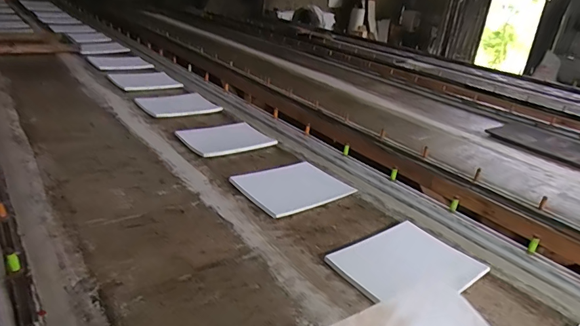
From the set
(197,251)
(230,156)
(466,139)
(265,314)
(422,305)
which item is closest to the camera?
(422,305)

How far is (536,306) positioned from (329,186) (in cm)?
53.4

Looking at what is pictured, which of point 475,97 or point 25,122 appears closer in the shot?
point 25,122

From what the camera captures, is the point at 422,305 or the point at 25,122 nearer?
the point at 422,305

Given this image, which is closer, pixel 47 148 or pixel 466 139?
pixel 47 148

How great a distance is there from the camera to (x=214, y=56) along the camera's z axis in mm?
2806

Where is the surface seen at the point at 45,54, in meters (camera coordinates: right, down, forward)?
(-1.319, -0.590, 2.178)

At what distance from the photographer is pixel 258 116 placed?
1.612 meters

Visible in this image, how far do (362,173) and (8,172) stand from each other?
944 mm

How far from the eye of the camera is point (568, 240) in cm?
112.3

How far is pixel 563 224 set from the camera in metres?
1.131

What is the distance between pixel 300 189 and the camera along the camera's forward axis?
1064 millimetres

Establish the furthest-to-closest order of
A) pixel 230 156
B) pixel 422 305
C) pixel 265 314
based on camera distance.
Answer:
pixel 230 156
pixel 265 314
pixel 422 305

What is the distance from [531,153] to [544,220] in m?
0.623

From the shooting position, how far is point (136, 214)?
0.902 metres

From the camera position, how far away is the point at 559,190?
136.7 cm

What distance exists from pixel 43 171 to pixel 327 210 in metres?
0.743

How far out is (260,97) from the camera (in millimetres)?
2267

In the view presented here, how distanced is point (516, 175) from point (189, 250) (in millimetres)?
1214

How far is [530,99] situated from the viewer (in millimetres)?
2533

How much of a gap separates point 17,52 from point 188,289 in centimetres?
199.2

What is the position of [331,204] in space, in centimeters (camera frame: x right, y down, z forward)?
(10.6, 10.6, 102.8)

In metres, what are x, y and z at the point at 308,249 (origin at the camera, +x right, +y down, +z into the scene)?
(0.039, 0.185, 0.864)
